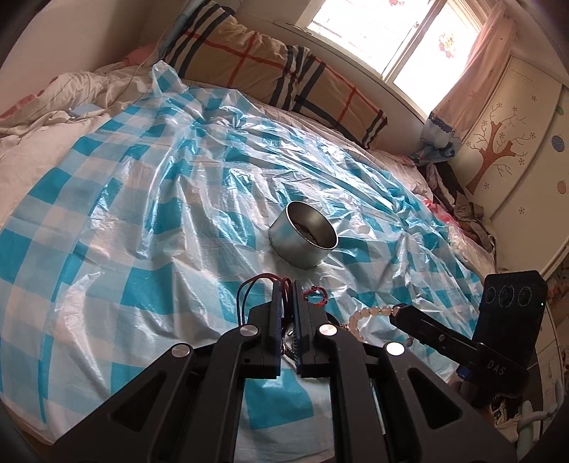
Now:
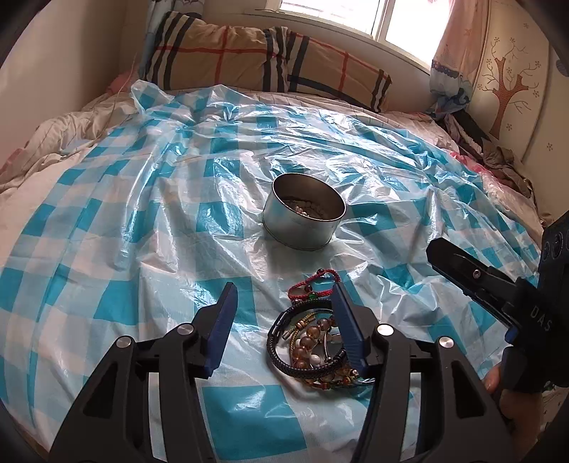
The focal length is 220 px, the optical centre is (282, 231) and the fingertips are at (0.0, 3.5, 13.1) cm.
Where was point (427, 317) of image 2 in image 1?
[388, 334]
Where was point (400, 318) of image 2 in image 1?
[368, 331]
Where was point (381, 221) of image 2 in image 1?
[360, 254]
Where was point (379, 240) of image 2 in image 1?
[356, 270]
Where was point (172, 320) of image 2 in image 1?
[208, 315]
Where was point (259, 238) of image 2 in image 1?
[267, 252]
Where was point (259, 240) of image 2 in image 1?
[267, 253]
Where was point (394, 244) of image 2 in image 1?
[367, 275]
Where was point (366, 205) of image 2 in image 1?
[350, 239]
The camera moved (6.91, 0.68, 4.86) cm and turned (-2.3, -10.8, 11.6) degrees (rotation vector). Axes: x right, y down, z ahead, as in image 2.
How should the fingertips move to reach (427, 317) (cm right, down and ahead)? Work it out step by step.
Same point in image 1: (388, 334)
Lens distortion: significant, but it mostly cancels in the depth
Corrected for the turn = (388, 334) rotated by (2.3, 10.8, -11.6) degrees = (463, 306)
Shift in x = 463 - 427 = 36 px
Pixels from centre = 463 - 282 = 181 px
Depth = (focal length * move right - pixels from centre * move ahead) / shift = (220 * 6.91 - 181 * 4.86) / 36 = (1520.2 - 879.66) / 36 = 640.54 / 36 = 17.8 cm
Right of the camera: about 14.9 cm
Down from the camera: about 8.8 cm
From the fingertips = (right, down, depth) - fingertips = (14.9, 8.8, 17.8) - (0.0, 3.5, 13.1) = (14.9, 5.3, 4.7) cm
Between the fingers? no
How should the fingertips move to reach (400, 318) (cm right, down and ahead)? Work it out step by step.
Same point in image 1: (368, 331)
Lens distortion: significant, but it mostly cancels in the depth
Corrected for the turn = (368, 331) rotated by (2.3, 10.8, -11.6) degrees = (438, 305)
Shift in x = 438 - 400 = 38 px
Pixels from centre = 438 - 282 = 156 px
Depth = (focal length * move right - pixels from centre * move ahead) / shift = (220 * 6.91 - 156 * 4.86) / 38 = (1520.2 - 758.16) / 38 = 762.04 / 38 = 20.1 cm
Right of the camera: about 12.8 cm
Down from the camera: about 9.4 cm
From the fingertips = (right, down, depth) - fingertips = (12.8, 9.4, 20.1) - (0.0, 3.5, 13.1) = (12.8, 5.9, 7.0) cm
Between the fingers? no
